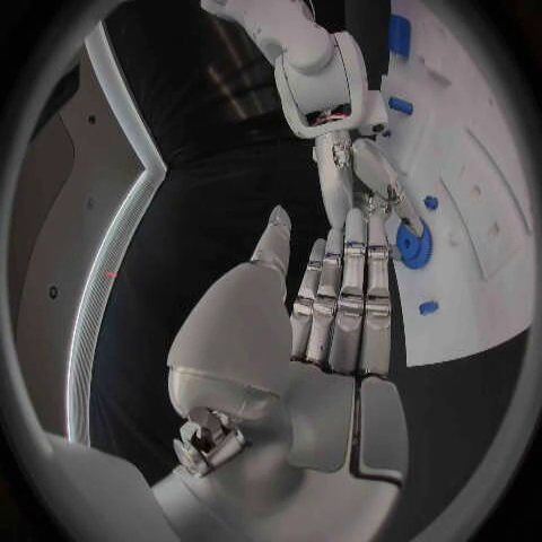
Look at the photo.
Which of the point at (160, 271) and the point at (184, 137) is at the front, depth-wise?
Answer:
point at (160, 271)
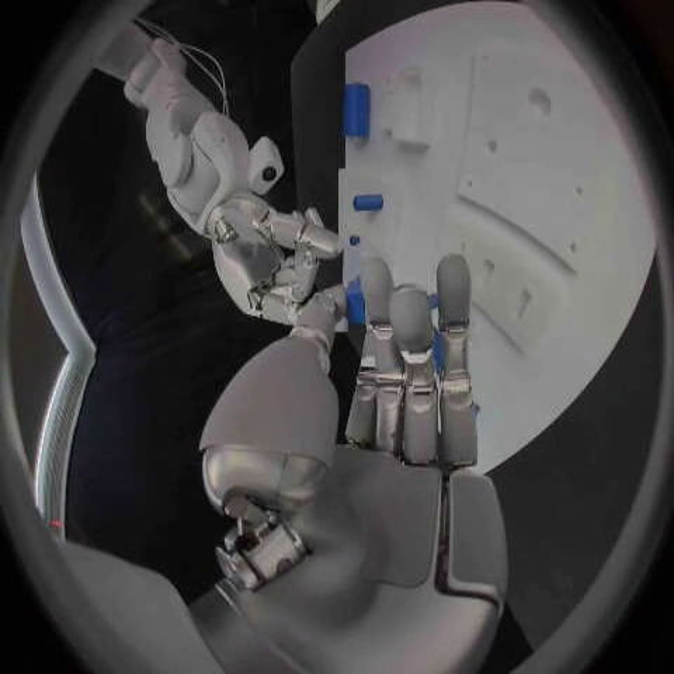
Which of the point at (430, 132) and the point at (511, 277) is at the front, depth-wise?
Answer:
point at (511, 277)
